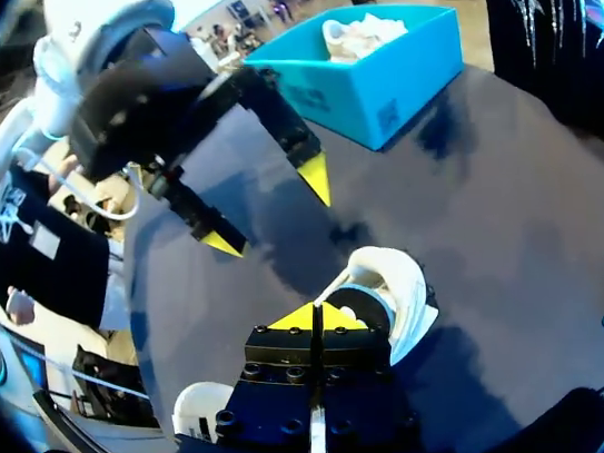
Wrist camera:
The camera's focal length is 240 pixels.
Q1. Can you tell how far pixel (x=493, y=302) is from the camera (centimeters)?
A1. Roughly 16.8 centimeters.

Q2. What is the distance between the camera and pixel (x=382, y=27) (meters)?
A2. Roughly 0.316 meters.

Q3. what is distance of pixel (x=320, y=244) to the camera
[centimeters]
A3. 29.4 centimeters.

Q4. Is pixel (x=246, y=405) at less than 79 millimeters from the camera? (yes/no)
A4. yes

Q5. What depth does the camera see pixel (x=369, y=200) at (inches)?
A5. 11.4 inches, roughly.

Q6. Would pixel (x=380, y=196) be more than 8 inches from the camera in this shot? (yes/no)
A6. yes

